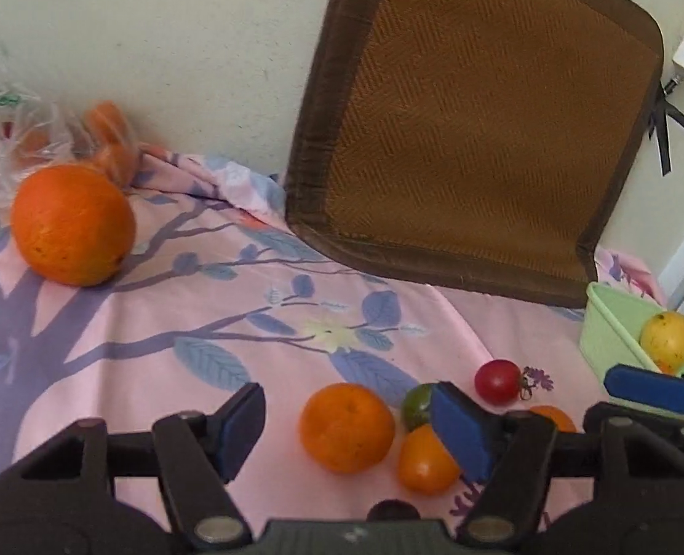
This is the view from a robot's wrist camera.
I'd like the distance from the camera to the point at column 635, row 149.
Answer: 44.8 cm
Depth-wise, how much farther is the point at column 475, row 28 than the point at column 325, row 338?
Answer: 8.0 cm
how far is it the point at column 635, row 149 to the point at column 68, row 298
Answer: 56.9 cm
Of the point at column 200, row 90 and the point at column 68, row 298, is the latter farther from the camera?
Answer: no
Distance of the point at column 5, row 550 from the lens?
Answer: 4.4 cm
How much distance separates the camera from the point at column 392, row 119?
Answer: 38.4 cm
